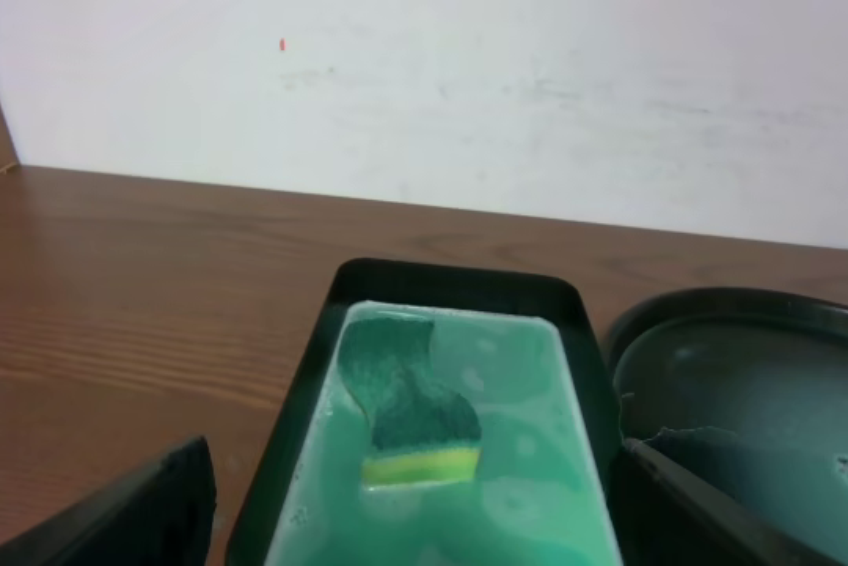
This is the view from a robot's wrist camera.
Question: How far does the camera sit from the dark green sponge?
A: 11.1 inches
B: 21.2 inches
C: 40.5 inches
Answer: A

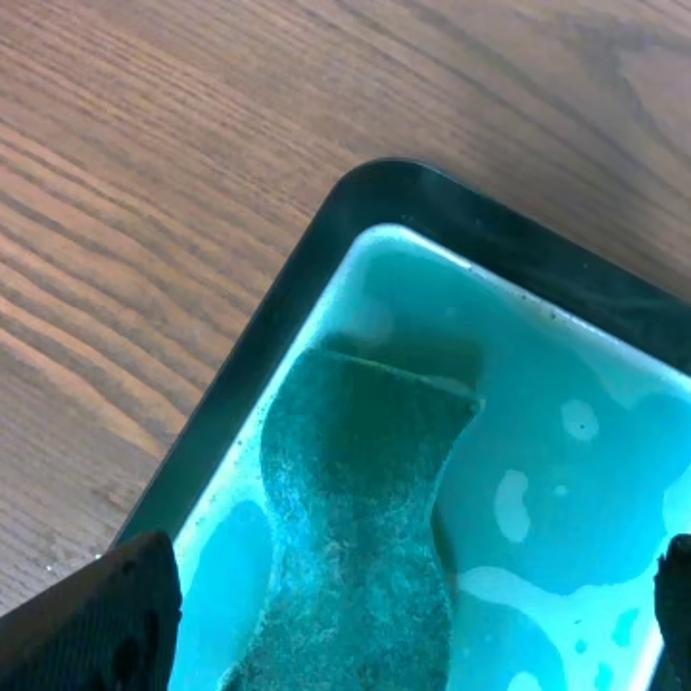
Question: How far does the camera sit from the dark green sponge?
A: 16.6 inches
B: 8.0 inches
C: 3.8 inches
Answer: B

